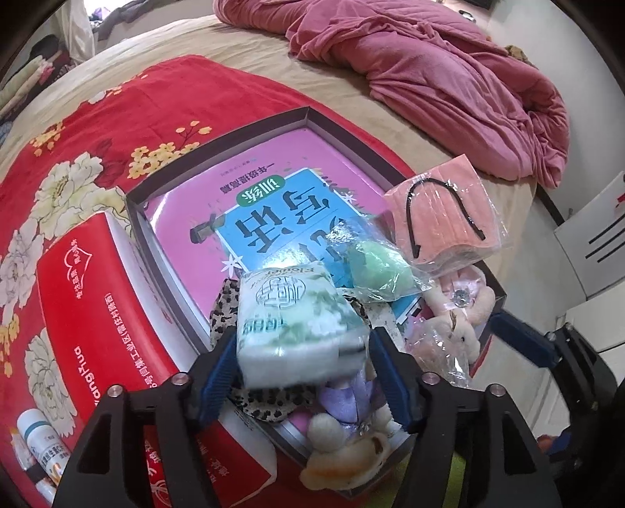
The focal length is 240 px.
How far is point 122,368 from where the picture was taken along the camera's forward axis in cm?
7.7

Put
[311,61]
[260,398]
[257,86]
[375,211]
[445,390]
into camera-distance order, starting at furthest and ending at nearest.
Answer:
[311,61], [257,86], [375,211], [260,398], [445,390]

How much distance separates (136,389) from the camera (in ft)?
0.25

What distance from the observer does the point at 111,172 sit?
0.21m

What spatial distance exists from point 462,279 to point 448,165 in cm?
10.2

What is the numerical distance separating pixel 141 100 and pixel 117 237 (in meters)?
0.36

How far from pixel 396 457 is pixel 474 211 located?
0.20 m

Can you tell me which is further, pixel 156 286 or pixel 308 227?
pixel 308 227

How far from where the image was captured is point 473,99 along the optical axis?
0.833 feet

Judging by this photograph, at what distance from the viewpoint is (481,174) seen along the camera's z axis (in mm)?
313

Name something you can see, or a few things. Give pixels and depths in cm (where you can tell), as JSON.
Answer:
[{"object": "small bottle", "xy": [37, 438]}, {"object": "red tissue box", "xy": [98, 297]}, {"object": "bagged green sponge", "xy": [377, 266], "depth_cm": 15.4}, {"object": "leopard-print cloth", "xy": [225, 301], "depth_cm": 14.0}, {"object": "bagged pink mask", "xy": [445, 215], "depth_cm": 17.4}, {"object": "green-white tissue pack", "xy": [293, 317], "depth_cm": 9.7}]

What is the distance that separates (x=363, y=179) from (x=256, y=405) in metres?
0.23

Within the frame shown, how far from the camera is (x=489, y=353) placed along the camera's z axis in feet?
0.74

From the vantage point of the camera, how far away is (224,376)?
3.39 inches

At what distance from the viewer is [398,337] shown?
0.18 metres

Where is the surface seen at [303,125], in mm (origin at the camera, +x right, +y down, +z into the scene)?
(-6, -171, 256)

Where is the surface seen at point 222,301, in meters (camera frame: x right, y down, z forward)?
(-0.052, 0.021, 0.139)

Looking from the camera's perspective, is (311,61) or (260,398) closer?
(260,398)
